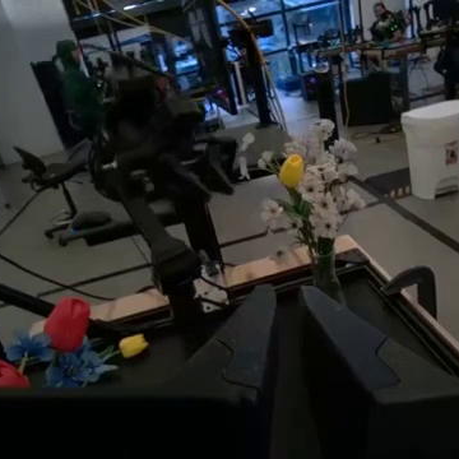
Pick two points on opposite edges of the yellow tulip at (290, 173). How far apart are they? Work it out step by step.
True size ~ 4.3 cm
Edges: (285, 185), (300, 156)
Size in pixels = sqrt((300 - 285)**2 + (185 - 156)**2) = 33 px
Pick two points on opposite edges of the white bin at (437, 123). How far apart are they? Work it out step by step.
True size ~ 60.2 cm
Edges: (435, 105), (447, 190)
Size in pixels = sqrt((447 - 435)**2 + (190 - 105)**2) = 86 px
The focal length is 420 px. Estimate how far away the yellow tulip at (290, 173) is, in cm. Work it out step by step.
Distance = focal length * true size / size in pixels = 420 * 4.3 / 33 = 54.7 cm
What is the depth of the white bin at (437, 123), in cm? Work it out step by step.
Distance = focal length * true size / size in pixels = 420 * 60.2 / 86 = 294.0 cm
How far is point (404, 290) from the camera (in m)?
0.732
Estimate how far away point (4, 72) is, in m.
5.365
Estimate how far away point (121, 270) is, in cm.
292.6
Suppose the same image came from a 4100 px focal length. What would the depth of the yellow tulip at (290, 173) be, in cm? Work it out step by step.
Distance = focal length * true size / size in pixels = 4100 * 4.3 / 33 = 534.2 cm
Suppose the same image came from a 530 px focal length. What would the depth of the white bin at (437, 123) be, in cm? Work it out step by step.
Distance = focal length * true size / size in pixels = 530 * 60.2 / 86 = 371.0 cm
